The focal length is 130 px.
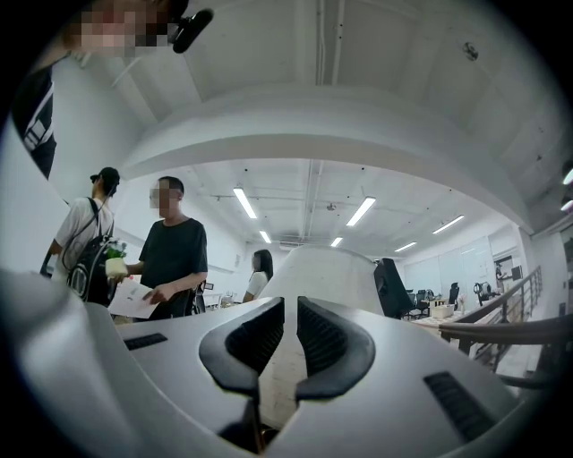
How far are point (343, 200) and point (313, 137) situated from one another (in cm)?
334.2

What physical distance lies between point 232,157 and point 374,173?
3.183 metres

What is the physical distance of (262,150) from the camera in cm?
103.3

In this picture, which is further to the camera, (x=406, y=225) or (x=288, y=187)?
(x=406, y=225)

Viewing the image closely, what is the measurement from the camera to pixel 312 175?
3.010 metres

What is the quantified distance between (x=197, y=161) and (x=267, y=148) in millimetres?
770

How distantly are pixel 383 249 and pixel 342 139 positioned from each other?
6.849 meters

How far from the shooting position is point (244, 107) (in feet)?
3.380

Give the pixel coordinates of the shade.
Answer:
(328, 276)

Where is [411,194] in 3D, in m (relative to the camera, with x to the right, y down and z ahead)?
(3.596, -1.042, 3.108)

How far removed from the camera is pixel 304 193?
3.573 meters

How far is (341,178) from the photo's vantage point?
311.5 centimetres

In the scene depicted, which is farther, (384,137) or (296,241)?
(296,241)

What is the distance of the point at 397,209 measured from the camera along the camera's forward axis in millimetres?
3773

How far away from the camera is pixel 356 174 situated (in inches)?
115.87

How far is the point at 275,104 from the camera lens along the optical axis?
1005mm

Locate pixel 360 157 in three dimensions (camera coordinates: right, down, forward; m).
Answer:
(0.588, -0.594, 0.963)

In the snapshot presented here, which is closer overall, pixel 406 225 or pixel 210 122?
pixel 210 122
